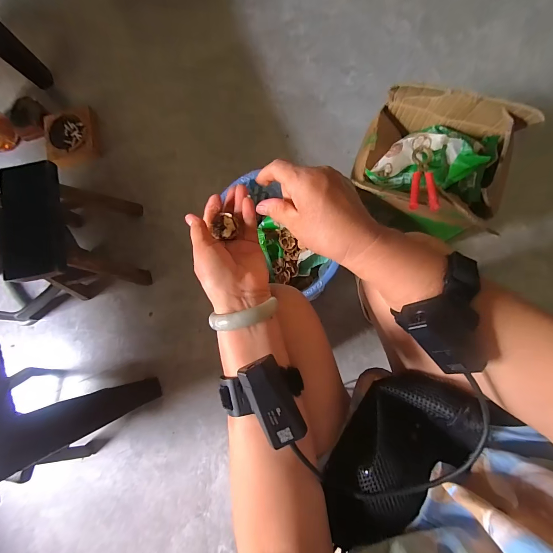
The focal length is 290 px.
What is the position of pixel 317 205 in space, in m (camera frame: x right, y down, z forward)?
(0.036, -0.062, 0.262)

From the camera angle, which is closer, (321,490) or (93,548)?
(321,490)

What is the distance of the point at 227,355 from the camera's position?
27.6 centimetres

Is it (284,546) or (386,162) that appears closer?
(284,546)

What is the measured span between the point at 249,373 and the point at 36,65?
4.383 feet

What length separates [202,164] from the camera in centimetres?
95.3

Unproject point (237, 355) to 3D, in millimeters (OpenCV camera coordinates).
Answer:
(-37, 76, 267)

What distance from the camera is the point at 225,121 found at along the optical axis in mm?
940

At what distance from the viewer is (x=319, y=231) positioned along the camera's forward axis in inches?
10.57

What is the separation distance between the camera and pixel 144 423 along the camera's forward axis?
82.0cm

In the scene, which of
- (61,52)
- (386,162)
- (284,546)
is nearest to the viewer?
(284,546)

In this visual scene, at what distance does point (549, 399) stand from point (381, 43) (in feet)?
3.573

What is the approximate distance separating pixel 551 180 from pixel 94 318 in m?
1.394

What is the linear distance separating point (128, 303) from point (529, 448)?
0.940 m

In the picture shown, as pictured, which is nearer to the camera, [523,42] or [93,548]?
[93,548]

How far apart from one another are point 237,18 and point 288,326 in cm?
112.1

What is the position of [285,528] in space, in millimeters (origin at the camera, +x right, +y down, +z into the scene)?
(7, 215, 234)

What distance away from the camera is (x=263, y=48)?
951 millimetres

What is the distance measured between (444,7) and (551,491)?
1.280m

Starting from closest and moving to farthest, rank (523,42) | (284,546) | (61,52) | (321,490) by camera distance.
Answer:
(284,546)
(321,490)
(523,42)
(61,52)

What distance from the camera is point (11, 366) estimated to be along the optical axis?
91.0cm

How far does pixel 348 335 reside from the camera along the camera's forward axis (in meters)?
0.810

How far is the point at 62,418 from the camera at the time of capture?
1.541 ft
